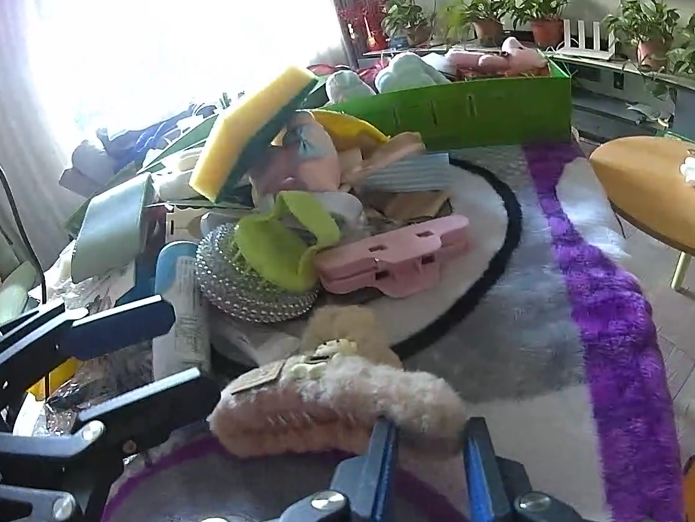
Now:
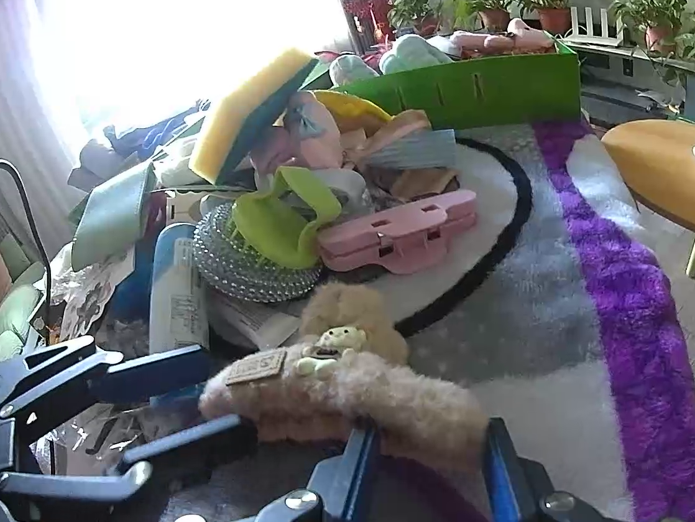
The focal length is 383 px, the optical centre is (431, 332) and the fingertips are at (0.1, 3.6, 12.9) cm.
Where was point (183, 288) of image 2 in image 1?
[185, 307]
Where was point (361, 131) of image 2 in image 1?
[357, 151]
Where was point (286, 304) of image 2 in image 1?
[286, 324]
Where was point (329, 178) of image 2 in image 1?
[327, 202]
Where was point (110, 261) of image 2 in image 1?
[110, 274]
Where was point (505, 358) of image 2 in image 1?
[495, 381]
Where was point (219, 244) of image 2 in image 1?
[222, 266]
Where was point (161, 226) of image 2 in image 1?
[161, 241]
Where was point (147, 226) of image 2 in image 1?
[146, 240]
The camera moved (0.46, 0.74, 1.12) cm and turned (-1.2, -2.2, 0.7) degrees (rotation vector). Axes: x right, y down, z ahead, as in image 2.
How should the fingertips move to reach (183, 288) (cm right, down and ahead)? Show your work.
Same point in image 1: (185, 307)
Lens distortion: too large to triangulate
Estimated depth ≈ 17.5 cm
Right of the camera ≈ -13.5 cm
Down from the camera ≈ -2.4 cm
Offset = (right, down, depth) - fingertips = (-13.5, -2.4, 17.5) - (0.1, 3.6, 12.9) = (-13.6, -6.0, 4.6) cm
Is that point where the fingertips would close? no
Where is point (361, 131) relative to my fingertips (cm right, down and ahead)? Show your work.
Same point in image 1: (357, 151)
Lens distortion: too large to triangulate
Estimated depth ≈ 26.4 cm
Right of the camera ≈ -5.4 cm
Down from the camera ≈ -15.5 cm
Offset = (right, down, depth) - fingertips = (-5.4, -15.5, 26.4) - (0.1, 3.6, 12.9) = (-5.5, -19.1, 13.5) cm
Is that point where the fingertips would close? no
